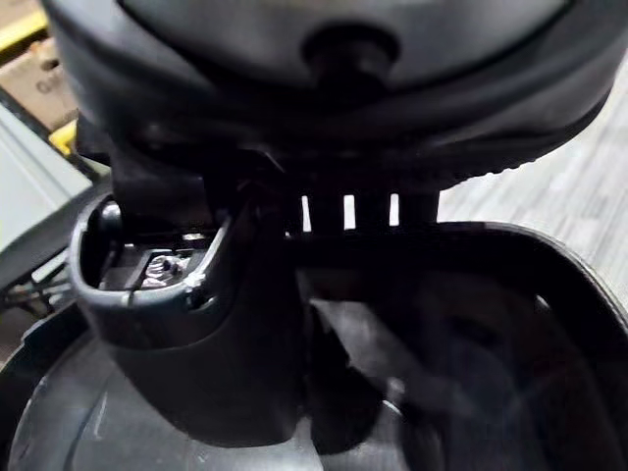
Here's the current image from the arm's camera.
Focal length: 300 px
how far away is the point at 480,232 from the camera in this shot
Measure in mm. Depth: 109 millimetres.
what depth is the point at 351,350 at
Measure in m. Looks like 0.123 metres.
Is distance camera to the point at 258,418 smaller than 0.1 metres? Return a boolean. True
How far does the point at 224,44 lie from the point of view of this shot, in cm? 4.5 centimetres from the camera.
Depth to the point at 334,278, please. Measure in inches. About 5.2 inches from the camera.
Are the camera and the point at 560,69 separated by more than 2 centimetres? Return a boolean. True
